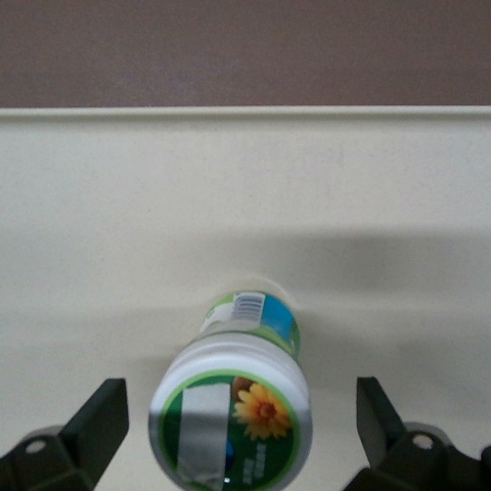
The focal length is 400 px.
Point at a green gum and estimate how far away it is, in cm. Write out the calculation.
Location: (234, 420)
Opposite edges: (155, 390), (308, 390)
Apparent size = 308 - 155 = 153 px
Actual size ~ 5.0 cm
Depth = focal length * actual size / apparent size = 400 * 5.0 / 153 = 13.1 cm
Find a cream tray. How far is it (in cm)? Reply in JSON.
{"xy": [90, 206], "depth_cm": 20.1}
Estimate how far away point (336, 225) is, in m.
0.199
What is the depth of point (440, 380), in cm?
20.9
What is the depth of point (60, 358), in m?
0.214
